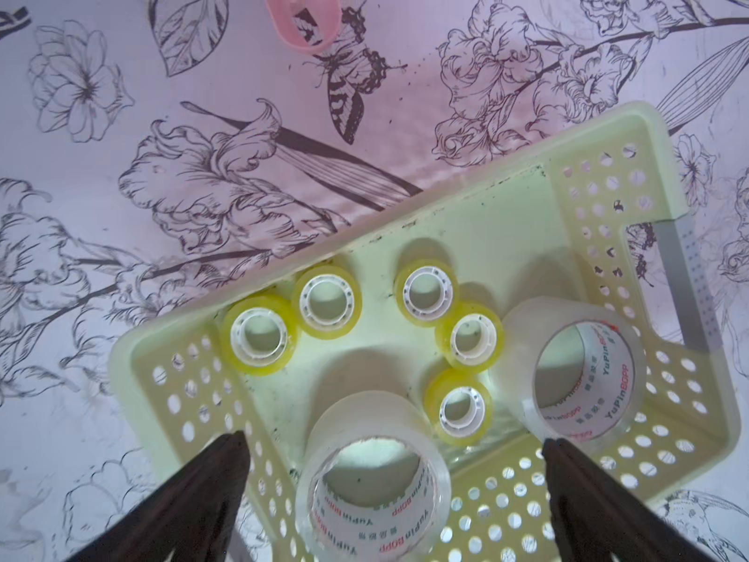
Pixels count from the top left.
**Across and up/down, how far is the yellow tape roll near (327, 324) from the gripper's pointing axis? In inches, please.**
1.8 inches to the left and 1.4 inches down

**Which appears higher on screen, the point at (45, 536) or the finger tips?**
the finger tips

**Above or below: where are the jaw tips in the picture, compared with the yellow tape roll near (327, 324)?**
below

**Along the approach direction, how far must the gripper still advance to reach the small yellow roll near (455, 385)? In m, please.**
around 0.108 metres

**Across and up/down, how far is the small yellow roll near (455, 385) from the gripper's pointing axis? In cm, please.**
4.4 centimetres to the right and 8.2 centimetres down

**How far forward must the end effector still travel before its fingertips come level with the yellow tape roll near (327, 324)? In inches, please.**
around 4.4 inches

